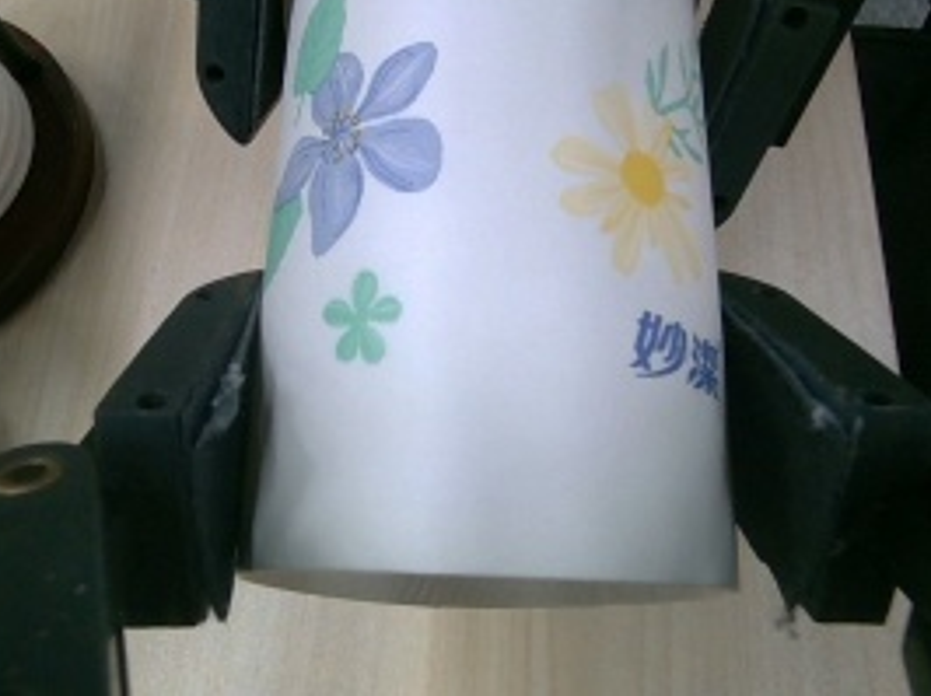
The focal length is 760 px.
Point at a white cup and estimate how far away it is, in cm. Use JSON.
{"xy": [491, 435], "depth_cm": 5.9}
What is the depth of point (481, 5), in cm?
7.0
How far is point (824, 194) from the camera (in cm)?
20.1
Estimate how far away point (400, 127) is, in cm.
6.8
